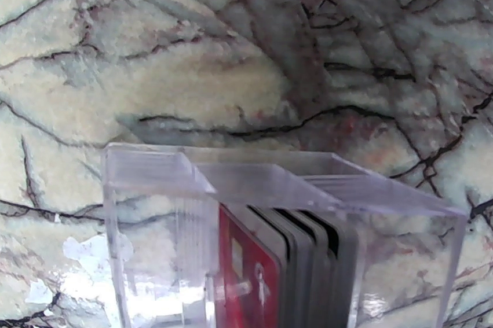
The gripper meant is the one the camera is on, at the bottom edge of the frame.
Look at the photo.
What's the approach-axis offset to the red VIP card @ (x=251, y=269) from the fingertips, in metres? 0.013 metres
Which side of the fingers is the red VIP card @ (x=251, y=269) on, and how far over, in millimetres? left: 16 millimetres
